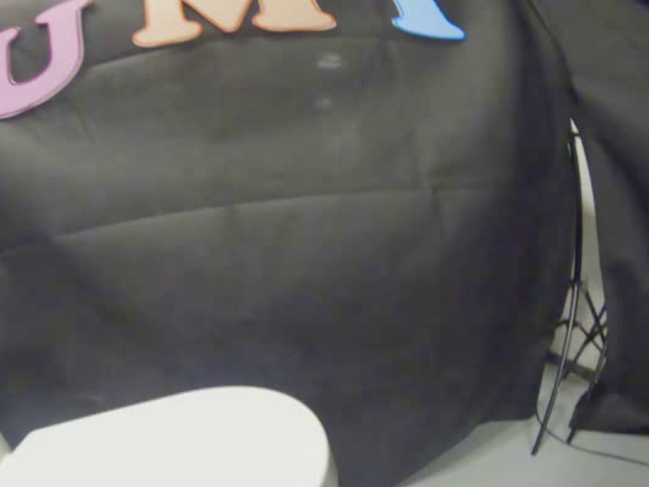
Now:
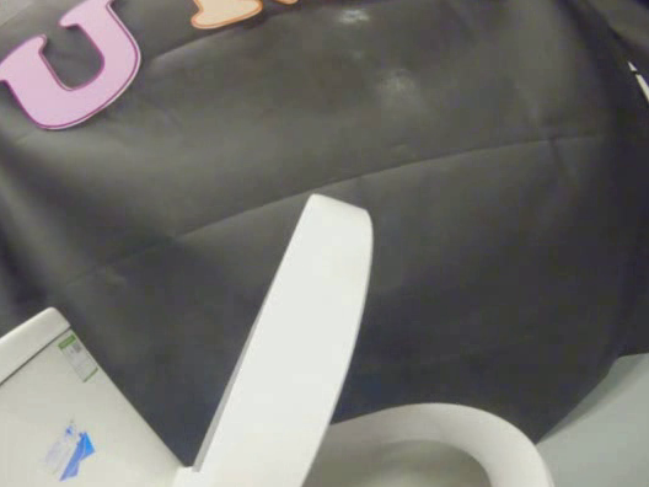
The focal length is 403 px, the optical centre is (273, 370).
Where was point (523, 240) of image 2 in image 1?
[381, 286]
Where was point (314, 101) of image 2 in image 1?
[211, 128]
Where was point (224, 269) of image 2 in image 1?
[90, 276]
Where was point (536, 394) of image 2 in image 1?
[381, 445]
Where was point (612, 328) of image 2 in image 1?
[472, 389]
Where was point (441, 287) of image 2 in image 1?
[286, 322]
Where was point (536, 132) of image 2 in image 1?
[424, 183]
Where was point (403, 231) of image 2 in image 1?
[260, 264]
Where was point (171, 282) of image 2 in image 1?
[39, 279]
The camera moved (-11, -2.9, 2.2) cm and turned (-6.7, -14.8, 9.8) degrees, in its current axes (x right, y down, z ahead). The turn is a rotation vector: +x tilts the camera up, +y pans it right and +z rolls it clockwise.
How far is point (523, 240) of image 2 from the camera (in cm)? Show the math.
Match in image 1: (381, 286)
Lens distortion: too large to triangulate
Depth ≈ 54.2 cm
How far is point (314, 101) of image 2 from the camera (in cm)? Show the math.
Match in image 1: (211, 128)
Lens distortion: too large to triangulate
Depth ≈ 48.8 cm
